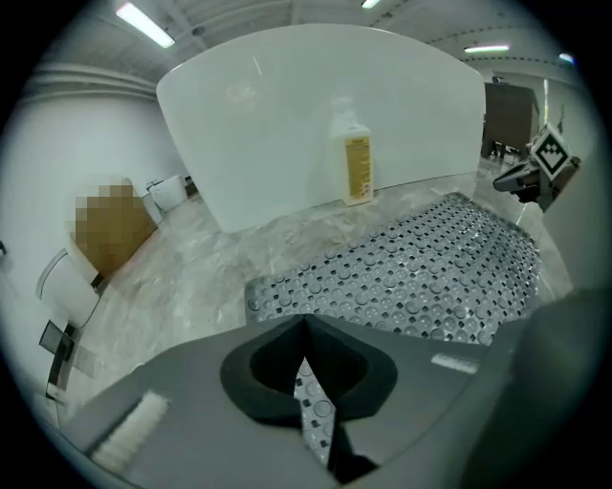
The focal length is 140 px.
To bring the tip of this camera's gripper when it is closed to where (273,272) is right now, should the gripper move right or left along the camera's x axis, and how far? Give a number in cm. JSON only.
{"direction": "left", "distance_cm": 7.7}

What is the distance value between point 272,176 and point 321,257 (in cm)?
29.0

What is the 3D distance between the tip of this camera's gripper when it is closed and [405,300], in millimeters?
166

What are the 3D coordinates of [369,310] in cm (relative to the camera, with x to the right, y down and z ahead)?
(9.5, 10.0, 19.3)

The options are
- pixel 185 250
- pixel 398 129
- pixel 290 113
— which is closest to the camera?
pixel 290 113

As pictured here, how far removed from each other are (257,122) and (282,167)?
145 mm

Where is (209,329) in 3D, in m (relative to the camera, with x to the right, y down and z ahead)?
(-0.191, 0.173, 0.231)

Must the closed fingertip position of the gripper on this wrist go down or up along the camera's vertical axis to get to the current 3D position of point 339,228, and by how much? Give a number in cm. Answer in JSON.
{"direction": "up", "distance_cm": 9.2}

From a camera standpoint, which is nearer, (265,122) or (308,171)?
(265,122)

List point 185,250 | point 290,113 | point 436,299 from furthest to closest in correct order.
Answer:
1. point 185,250
2. point 290,113
3. point 436,299

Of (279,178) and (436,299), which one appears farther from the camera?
(279,178)

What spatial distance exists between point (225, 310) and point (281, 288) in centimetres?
13.1

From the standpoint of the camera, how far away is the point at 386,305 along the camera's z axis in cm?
19.1

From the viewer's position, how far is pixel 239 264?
0.355 metres

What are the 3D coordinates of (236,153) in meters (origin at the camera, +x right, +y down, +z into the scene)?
(-0.197, -0.259, 0.349)

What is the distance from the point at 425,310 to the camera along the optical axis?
164 millimetres

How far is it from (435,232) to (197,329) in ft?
1.837

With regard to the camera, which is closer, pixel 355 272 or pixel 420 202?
pixel 355 272

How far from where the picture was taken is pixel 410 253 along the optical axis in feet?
0.797

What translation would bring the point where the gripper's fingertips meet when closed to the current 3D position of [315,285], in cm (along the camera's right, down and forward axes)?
(0.9, 2.1, 14.4)

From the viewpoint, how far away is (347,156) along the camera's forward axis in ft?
1.106

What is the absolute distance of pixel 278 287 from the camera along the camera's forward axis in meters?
0.273

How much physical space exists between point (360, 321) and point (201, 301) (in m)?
0.348

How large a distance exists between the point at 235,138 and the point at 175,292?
0.477 metres

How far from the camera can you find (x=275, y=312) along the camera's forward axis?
0.234 m

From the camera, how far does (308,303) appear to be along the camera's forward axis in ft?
0.760

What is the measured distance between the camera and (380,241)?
287 millimetres
